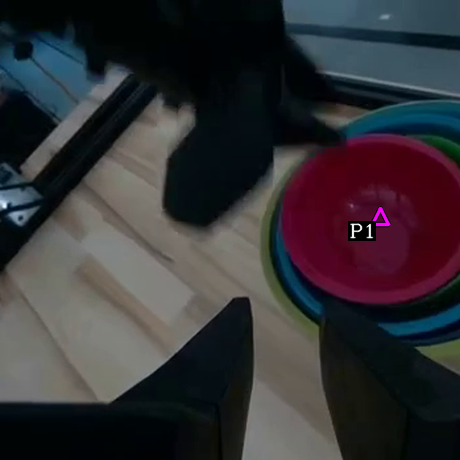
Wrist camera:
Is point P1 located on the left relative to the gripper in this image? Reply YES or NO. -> NO
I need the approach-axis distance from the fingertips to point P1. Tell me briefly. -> 20.2 centimeters forward.
